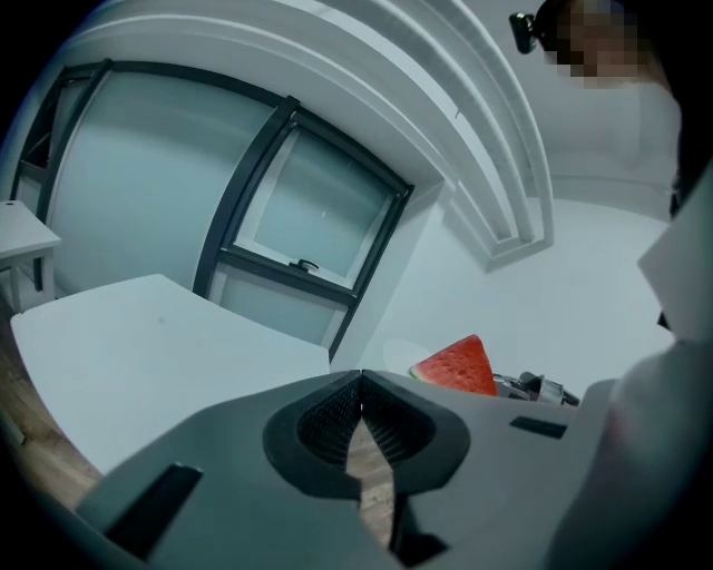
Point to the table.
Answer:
(135, 346)

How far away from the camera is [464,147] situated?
699 mm

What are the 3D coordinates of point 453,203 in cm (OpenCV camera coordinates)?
(62.2, -53.5, 94.0)

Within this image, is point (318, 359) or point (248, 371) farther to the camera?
point (318, 359)

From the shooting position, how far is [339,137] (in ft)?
2.439

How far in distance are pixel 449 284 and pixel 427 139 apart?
3.045 ft

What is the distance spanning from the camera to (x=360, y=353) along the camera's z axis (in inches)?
36.52

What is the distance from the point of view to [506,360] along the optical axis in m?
0.992

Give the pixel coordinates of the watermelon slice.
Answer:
[457, 364]

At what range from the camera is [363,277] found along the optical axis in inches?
42.51

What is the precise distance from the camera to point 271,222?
0.828 meters

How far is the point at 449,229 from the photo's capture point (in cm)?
97.9

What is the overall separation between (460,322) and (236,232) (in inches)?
68.14

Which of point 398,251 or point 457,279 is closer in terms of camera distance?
point 398,251

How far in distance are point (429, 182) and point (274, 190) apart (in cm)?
90.5

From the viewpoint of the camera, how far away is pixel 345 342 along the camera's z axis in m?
1.080

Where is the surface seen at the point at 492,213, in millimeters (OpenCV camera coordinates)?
(1092, -587, 1084)

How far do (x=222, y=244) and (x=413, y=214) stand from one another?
1063 millimetres

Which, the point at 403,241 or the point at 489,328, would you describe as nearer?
the point at 403,241
